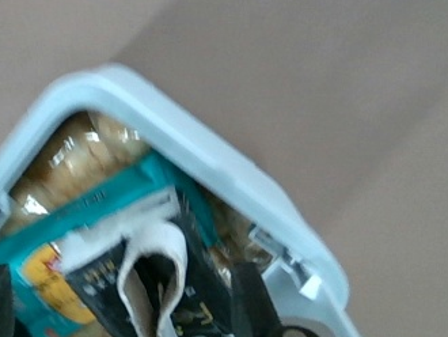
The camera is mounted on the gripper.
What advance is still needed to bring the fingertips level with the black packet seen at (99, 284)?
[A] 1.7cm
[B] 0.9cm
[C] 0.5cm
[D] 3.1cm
D
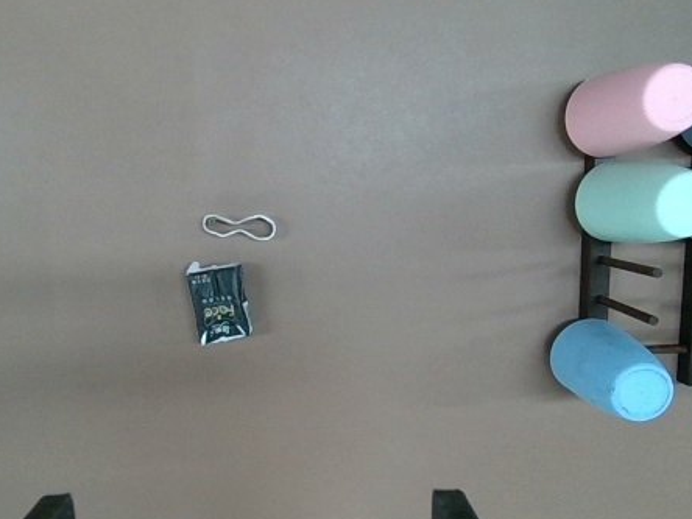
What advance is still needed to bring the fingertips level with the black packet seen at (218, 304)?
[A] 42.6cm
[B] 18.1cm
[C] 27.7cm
A
